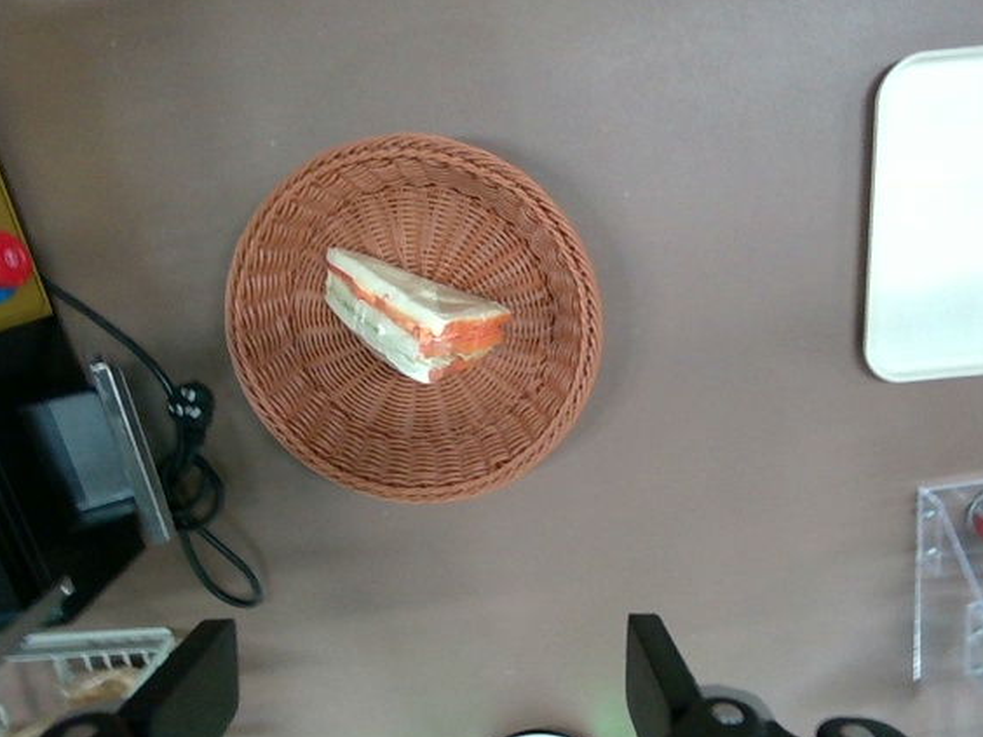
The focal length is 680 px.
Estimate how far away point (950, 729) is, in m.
0.687
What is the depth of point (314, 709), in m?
0.671
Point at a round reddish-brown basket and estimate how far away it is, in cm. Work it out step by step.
Position in the image: (297, 391)
Endpoints: (225, 318), (602, 318)
Size in pixels = 602 - 225 = 377 px
Physical size ~ 28.8 cm
Depth = focal length * physical size / size in pixels = 680 * 28.8 / 377 = 51.9 cm
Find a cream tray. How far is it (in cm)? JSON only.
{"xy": [980, 234], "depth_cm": 56.0}
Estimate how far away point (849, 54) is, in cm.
52.6
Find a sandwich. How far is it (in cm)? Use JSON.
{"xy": [412, 311], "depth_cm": 49.9}
